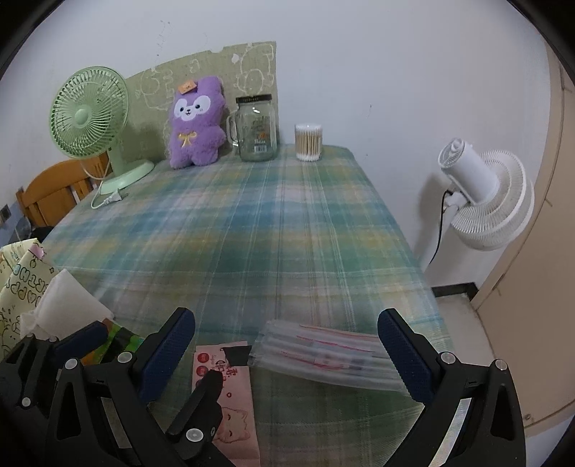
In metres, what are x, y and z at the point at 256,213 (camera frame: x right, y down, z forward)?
(-0.037, -0.042, 0.277)

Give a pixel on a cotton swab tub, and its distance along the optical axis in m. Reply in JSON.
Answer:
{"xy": [308, 142], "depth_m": 0.399}

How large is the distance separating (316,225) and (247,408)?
0.199m

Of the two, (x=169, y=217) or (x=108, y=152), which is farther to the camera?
(x=108, y=152)

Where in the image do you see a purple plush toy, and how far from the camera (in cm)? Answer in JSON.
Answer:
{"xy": [196, 124], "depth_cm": 39.0}

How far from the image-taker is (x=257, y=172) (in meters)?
0.384

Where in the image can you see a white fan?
[485, 201]

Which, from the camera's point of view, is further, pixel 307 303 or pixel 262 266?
pixel 262 266

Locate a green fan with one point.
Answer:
(90, 119)

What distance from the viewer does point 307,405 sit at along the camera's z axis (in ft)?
0.371

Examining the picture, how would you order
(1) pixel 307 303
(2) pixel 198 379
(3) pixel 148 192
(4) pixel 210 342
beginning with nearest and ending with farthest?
1. (2) pixel 198 379
2. (4) pixel 210 342
3. (1) pixel 307 303
4. (3) pixel 148 192

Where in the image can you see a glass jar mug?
(257,129)

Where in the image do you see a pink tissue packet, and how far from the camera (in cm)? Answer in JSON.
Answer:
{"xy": [230, 406], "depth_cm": 10.6}

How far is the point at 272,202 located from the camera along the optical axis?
29.8 cm

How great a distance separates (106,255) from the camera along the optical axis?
0.754ft

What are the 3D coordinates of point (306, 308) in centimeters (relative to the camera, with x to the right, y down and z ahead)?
(1.7, 4.9, 17.1)

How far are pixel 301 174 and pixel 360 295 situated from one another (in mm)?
259

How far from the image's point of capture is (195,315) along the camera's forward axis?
16.8 cm

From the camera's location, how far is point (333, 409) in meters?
0.110

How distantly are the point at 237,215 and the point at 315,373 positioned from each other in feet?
0.685

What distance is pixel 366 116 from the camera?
0.453 metres

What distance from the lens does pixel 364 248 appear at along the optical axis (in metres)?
0.221

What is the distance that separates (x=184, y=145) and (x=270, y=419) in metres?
0.489
